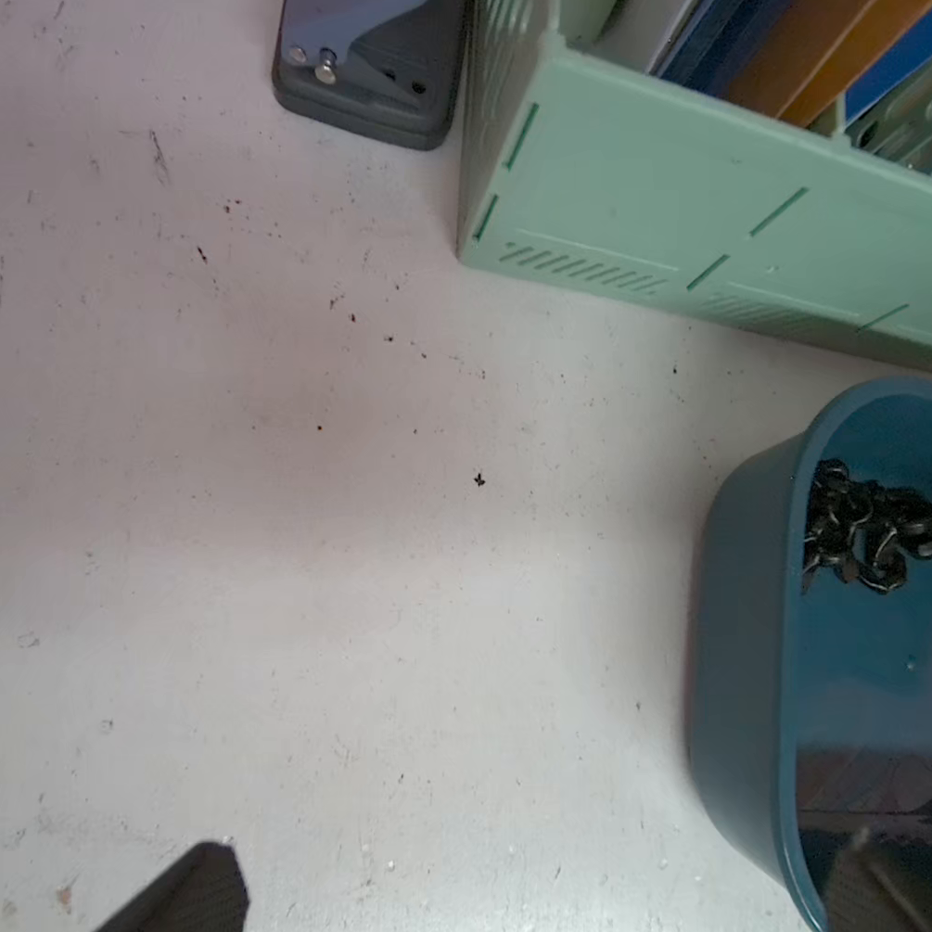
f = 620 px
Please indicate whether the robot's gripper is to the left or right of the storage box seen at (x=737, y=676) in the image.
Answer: Left.
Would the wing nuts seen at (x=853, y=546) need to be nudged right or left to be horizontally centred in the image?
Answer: Left.
